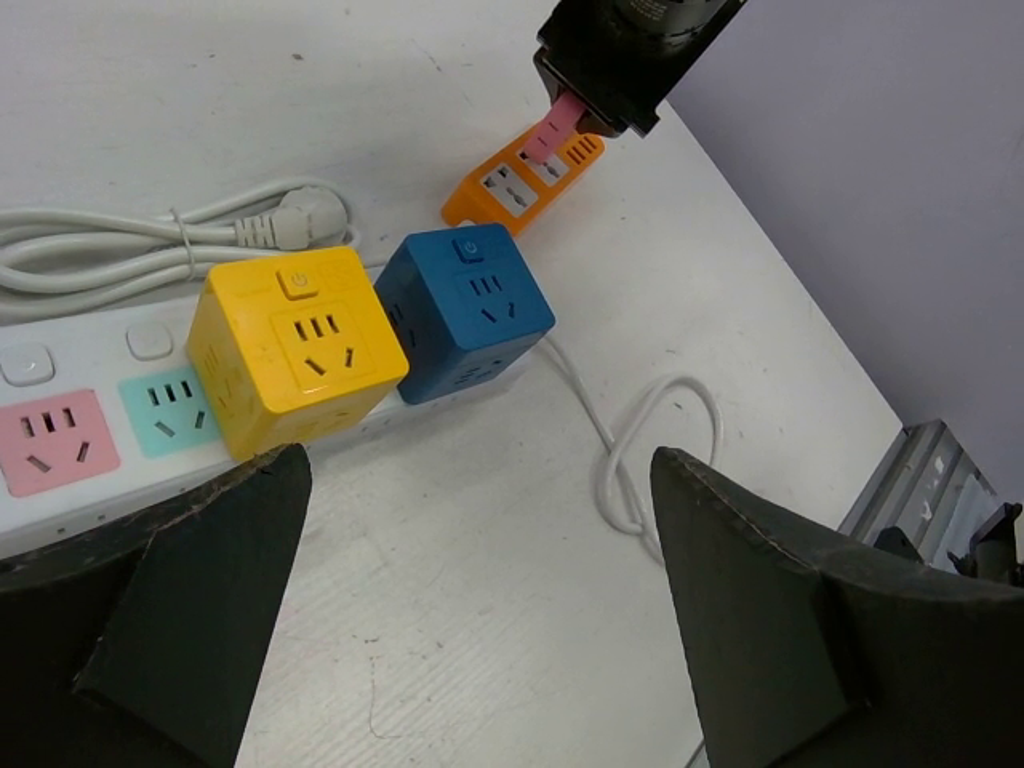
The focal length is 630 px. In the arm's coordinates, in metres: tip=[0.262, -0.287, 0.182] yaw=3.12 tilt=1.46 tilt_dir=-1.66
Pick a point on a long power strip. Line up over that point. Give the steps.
Long power strip: at (108, 428)
Spot straight below the gripper: (294, 601)
Gap right in the image ≈ -0.087 m
Gap up in the image ≈ 0.045 m
Image right, in the arm's axes = (cos(yaw), sin(yaw)) = (cos(3.12), sin(3.12)) = (-1.000, 0.022)
Image up, in the arm's axes = (-sin(yaw), cos(yaw)) = (-0.022, -1.000)
Move = gap right · image right + gap up · image up = -0.087 · (-1.000, 0.022) + 0.045 · (-0.022, -1.000) = (0.086, -0.047) m
Goal = tip + move = (0.262, -0.287) + (0.086, -0.047) = (0.348, -0.334) m
Distance to move = √(0.086² + (-0.047)²) = 0.098 m
Lined up already (within 0.02 m)? 0.098 ≥ 0.02, so no
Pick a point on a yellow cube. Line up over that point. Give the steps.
Yellow cube: at (296, 352)
Spot straight below the gripper: (294, 601)
Gap right in the image ≈ -0.035 m
Gap up in the image ≈ 0.063 m
Image right, in the arm's axes = (cos(yaw), sin(yaw)) = (cos(3.12), sin(3.12)) = (-1.000, 0.022)
Image up, in the arm's axes = (-sin(yaw), cos(yaw)) = (-0.022, -1.000)
Move = gap right · image right + gap up · image up = -0.035 · (-1.000, 0.022) + 0.063 · (-0.022, -1.000) = (0.034, -0.064) m
Goal = tip + move = (0.262, -0.287) + (0.034, -0.064) = (0.296, -0.351) m
Distance to move = √(0.034² + (-0.064)²) = 0.072 m
Lined up already (within 0.02 m)? 0.072 ≥ 0.02, so no
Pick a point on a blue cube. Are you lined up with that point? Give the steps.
Blue cube: at (464, 303)
Spot straight below the gripper: (294, 601)
Gap right in the image ≈ 0.028 m
Gap up in the image ≈ 0.110 m
Image right, in the arm's axes = (cos(yaw), sin(yaw)) = (cos(3.12), sin(3.12)) = (-1.000, 0.022)
Image up, in the arm's axes = (-sin(yaw), cos(yaw)) = (-0.022, -1.000)
Move = gap right · image right + gap up · image up = 0.028 · (-1.000, 0.022) + 0.110 · (-0.022, -1.000) = (-0.030, -0.109) m
Goal = tip + move = (0.262, -0.287) + (-0.030, -0.109) = (0.232, -0.396) m
Distance to move = √((-0.030)² + (-0.109)²) = 0.113 m
Lined up (within 0.02 m)? 0.113 ≥ 0.02, so no
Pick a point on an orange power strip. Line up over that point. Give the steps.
Orange power strip: at (509, 188)
Spot straight below the gripper: (294, 601)
Gap right in the image ≈ 0.079 m
Gap up in the image ≈ 0.265 m
Image right, in the arm's axes = (cos(yaw), sin(yaw)) = (cos(3.12), sin(3.12)) = (-1.000, 0.022)
Image up, in the arm's axes = (-sin(yaw), cos(yaw)) = (-0.022, -1.000)
Move = gap right · image right + gap up · image up = 0.079 · (-1.000, 0.022) + 0.265 · (-0.022, -1.000) = (-0.085, -0.263) m
Goal = tip + move = (0.262, -0.287) + (-0.085, -0.263) = (0.177, -0.550) m
Distance to move = √((-0.085)² + (-0.263)²) = 0.276 m
Lined up already (within 0.02 m)? 0.276 ≥ 0.02, so no
